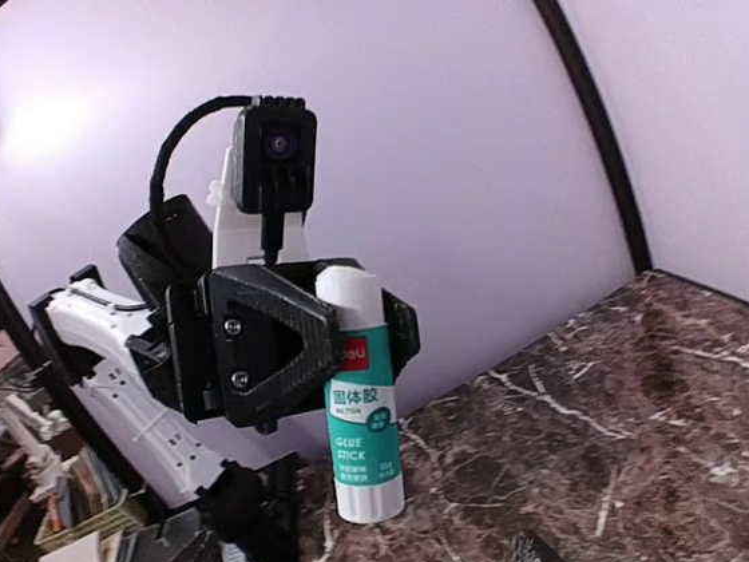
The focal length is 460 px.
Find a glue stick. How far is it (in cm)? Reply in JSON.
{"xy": [359, 394], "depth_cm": 14.0}
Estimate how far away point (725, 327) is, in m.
0.48
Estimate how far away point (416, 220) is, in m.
0.67
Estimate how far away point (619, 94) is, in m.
0.58
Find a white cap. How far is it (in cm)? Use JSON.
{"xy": [351, 288], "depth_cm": 14.0}
